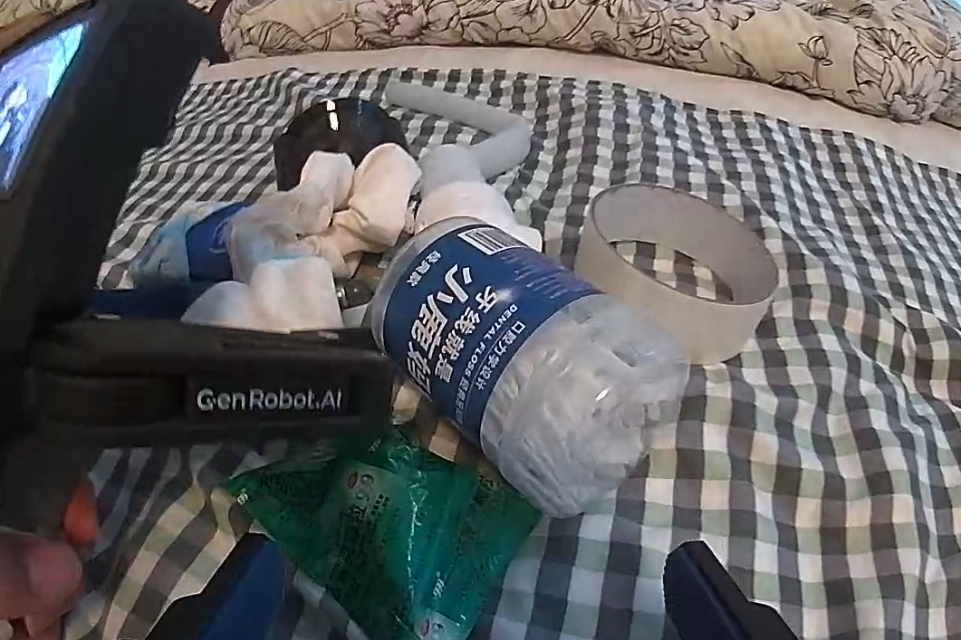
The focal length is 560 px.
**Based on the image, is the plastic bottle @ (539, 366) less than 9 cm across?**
yes

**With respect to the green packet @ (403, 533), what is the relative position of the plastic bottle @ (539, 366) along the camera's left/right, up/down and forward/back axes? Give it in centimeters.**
3 to the right; 4 up; 0 forward

